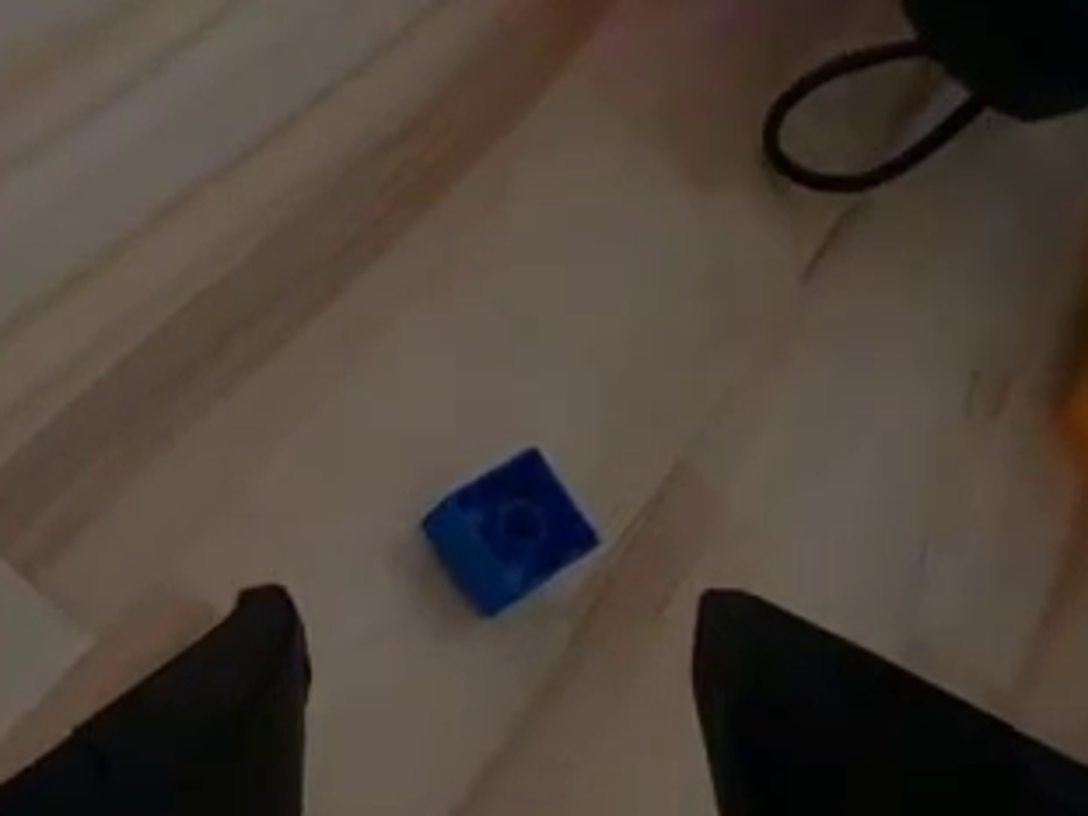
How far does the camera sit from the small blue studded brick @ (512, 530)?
29.9 cm
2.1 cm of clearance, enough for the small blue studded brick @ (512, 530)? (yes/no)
No
